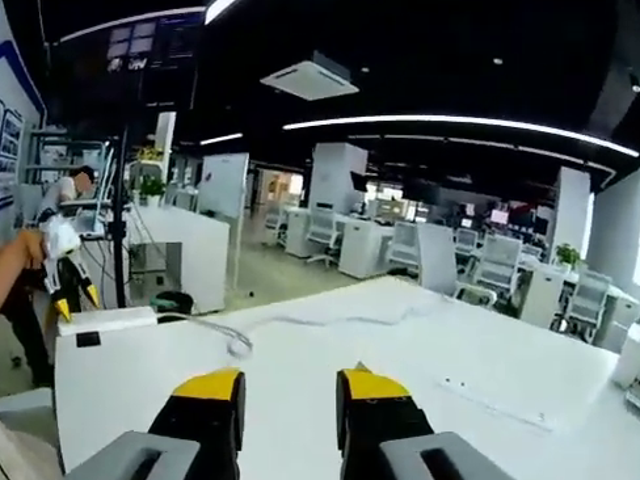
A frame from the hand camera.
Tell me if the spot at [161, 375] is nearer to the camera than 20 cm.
No.
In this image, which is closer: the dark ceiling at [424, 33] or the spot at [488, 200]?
The dark ceiling at [424, 33].
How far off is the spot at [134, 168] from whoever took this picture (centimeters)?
283.4 cm.
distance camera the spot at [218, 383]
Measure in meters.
0.085 m.
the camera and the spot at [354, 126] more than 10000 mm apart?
No.
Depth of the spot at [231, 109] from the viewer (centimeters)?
454.1 cm.
